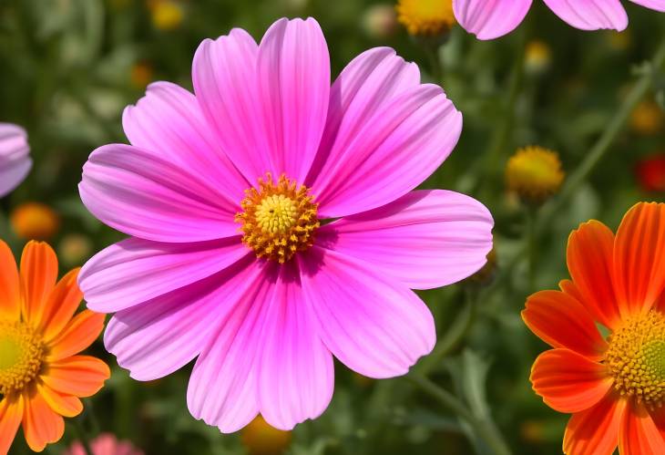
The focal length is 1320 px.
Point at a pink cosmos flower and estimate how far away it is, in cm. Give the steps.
Location: (269, 226)
Endpoints: (134, 376), (418, 73)
Span in the image = √((418 − 134)² + (376 − 73)²) = 415 px
Physical span ≈ 7.9 cm
Depth = focal length × physical span / span in the image = 1320 × 7.9 / 415 = 25.1 cm
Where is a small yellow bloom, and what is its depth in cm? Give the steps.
Location: (534, 173)
Endpoints: (506, 175), (563, 171)
Span in the image = √((563 − 506)² + (175 − 171)²) = 57 px
Physical span ≈ 1.3 cm
Depth = focal length × physical span / span in the image = 1320 × 1.3 / 57 = 30.1 cm
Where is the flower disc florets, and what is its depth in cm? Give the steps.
Location: (278, 219)
Endpoints: (280, 177), (280, 263)
Span in the image = 263 − 177 = 86 px
Physical span ≈ 1.7 cm
Depth = focal length × physical span / span in the image = 1320 × 1.7 / 86 = 26.1 cm
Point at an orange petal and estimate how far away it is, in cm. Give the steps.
Location: (594, 271)
Endpoints: (584, 222), (605, 325)
Span in the image = √((605 − 584)² + (325 − 222)²) = 105 px
Physical span ≈ 1.9 cm
Depth = focal length × physical span / span in the image = 1320 × 1.9 / 105 = 23.9 cm
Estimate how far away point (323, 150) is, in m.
0.261
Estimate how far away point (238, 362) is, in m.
0.241
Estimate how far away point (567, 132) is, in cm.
40.0
